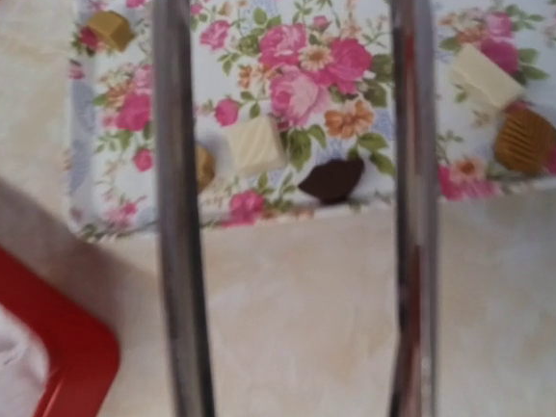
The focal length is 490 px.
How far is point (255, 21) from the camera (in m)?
0.269
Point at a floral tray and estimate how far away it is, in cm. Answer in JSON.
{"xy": [297, 54], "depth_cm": 26.0}
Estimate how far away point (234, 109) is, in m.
0.262
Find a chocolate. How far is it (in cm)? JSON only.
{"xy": [331, 181], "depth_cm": 23.5}
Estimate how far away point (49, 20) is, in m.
0.304
